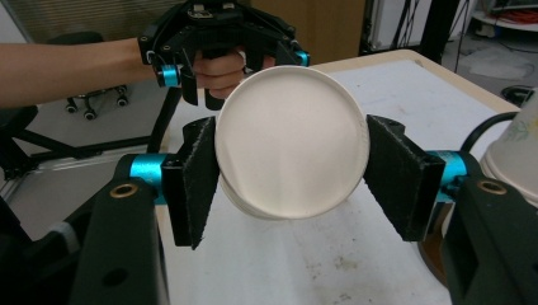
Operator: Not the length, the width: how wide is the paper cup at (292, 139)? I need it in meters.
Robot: About 0.054 m
